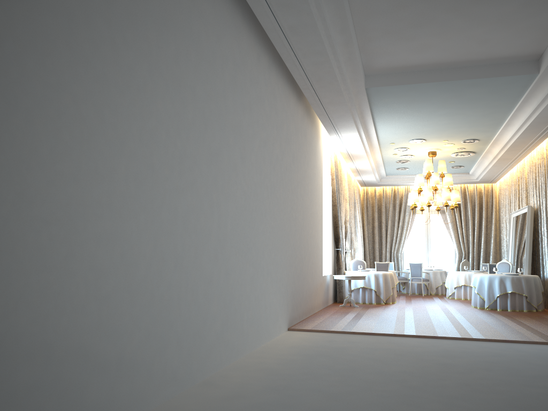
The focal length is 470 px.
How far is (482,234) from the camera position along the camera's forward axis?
17.5 metres

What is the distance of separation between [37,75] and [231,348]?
369 centimetres

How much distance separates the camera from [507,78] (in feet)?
27.1

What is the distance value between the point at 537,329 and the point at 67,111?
829cm

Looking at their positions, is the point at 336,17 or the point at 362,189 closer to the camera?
the point at 336,17

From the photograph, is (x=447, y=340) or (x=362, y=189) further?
(x=362, y=189)

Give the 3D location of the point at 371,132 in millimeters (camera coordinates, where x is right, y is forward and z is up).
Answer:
(2408, 11700, 1788)

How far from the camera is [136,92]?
11.6 ft

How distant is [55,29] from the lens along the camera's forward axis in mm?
2728

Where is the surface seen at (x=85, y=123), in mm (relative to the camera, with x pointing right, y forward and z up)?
(-1180, 2968, 510)

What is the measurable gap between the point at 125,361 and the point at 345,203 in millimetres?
12177

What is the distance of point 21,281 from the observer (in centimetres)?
246

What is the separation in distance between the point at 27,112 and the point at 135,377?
2.01 m

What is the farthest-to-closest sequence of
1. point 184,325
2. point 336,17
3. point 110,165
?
point 336,17 > point 184,325 > point 110,165

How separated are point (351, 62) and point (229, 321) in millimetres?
4559

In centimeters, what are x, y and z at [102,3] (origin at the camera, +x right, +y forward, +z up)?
(-114, 316, 135)

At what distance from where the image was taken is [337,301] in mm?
12685

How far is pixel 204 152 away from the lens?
4732mm

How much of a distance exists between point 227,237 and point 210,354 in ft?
4.11

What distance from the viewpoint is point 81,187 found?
115 inches

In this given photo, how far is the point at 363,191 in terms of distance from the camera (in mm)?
18988

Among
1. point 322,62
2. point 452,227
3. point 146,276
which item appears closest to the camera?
point 146,276

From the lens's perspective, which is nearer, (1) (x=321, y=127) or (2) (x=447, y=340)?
(2) (x=447, y=340)
